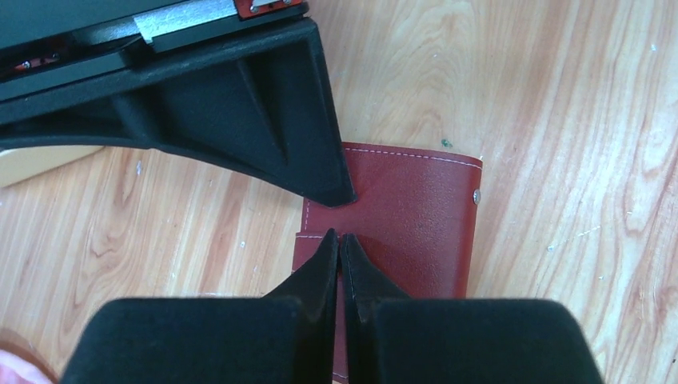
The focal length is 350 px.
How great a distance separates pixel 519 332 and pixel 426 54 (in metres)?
0.17

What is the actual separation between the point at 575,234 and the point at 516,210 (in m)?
0.02

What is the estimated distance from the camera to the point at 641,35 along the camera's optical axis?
0.14m

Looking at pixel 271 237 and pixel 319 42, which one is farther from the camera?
pixel 271 237

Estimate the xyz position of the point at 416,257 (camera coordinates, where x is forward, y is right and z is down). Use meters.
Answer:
(0.143, 0.029, 0.025)

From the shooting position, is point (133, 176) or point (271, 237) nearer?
point (271, 237)

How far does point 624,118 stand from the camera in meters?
0.14

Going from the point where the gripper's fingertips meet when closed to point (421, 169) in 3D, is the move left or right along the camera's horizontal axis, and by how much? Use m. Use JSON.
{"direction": "right", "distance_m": 0.033}

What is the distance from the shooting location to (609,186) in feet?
0.46

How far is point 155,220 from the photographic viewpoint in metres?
0.23

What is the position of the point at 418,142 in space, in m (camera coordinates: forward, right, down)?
(0.171, 0.036, -0.026)

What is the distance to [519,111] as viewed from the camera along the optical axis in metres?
0.16

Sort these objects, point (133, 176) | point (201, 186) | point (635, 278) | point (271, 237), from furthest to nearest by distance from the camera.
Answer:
point (133, 176)
point (201, 186)
point (271, 237)
point (635, 278)

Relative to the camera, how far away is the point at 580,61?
14.9 cm

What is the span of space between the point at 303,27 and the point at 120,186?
0.21 meters

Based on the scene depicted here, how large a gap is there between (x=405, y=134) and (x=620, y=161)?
0.299ft

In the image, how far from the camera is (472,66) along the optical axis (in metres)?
0.17

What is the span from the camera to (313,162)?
135 mm

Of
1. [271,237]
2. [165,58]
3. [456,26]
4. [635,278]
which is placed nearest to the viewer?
[165,58]

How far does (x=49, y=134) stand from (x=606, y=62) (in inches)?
8.14

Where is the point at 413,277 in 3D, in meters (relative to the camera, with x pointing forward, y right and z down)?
(0.142, 0.028, 0.034)

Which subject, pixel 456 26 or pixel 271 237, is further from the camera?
pixel 271 237

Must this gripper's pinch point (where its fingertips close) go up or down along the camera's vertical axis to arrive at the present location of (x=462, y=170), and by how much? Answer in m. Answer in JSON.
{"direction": "up", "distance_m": 0.029}

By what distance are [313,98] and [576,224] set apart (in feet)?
0.39

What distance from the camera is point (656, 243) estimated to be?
0.439ft

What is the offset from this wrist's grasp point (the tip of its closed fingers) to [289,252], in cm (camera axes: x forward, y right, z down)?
(4.1, -3.0, 1.3)

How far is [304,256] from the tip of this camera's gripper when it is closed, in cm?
2.4
